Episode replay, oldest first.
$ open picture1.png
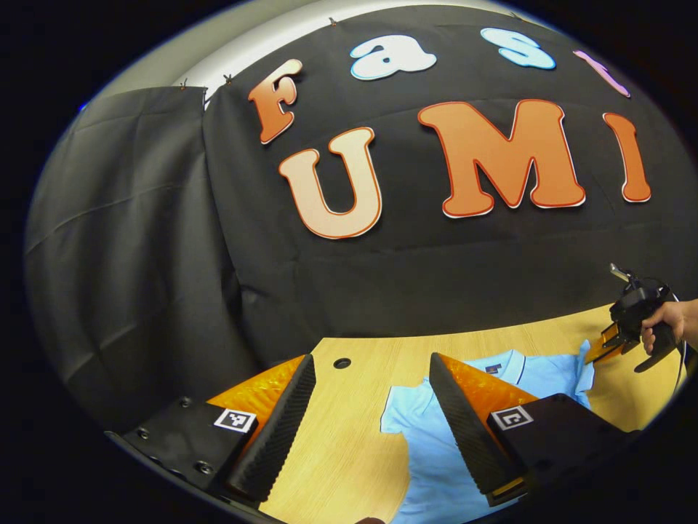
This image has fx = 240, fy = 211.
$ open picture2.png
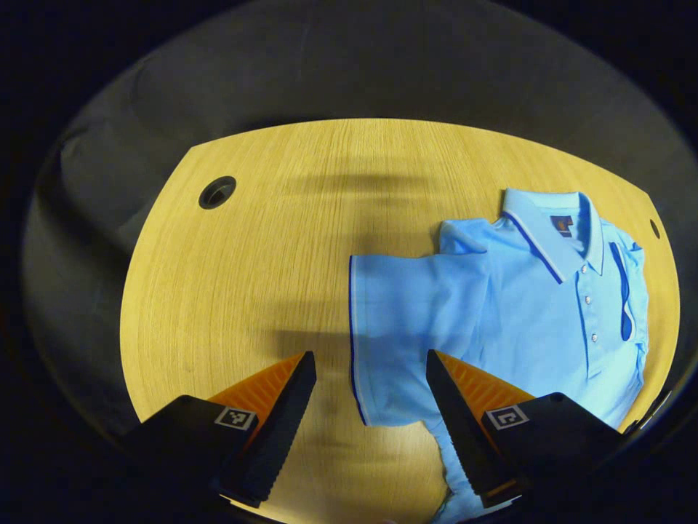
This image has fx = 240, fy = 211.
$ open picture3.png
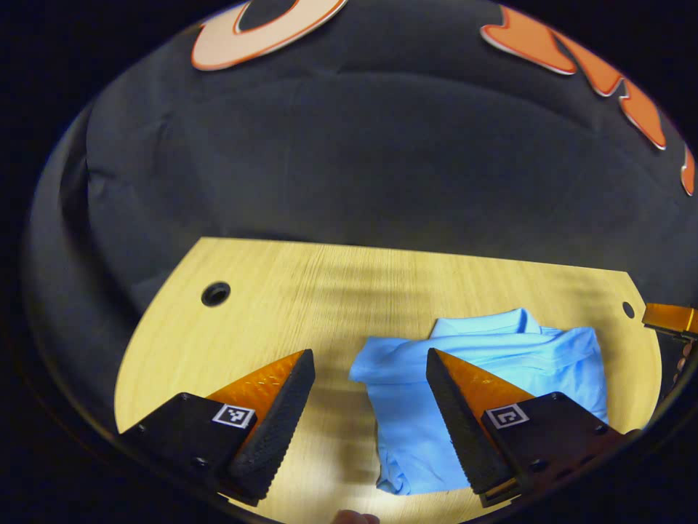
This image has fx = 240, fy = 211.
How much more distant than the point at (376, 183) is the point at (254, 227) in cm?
about 9.8 cm
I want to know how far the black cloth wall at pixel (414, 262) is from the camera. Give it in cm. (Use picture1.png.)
about 56.6 cm
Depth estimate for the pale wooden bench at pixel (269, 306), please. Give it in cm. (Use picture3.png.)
about 32.8 cm
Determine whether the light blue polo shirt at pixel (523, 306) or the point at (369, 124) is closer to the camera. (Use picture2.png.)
the light blue polo shirt at pixel (523, 306)
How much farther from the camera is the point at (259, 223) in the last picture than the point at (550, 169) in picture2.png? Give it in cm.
17.3 cm
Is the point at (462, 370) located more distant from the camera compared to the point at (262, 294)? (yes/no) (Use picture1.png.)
no
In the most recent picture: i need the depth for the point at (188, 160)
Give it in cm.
about 28.1 cm
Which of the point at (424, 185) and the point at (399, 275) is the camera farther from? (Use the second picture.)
the point at (424, 185)
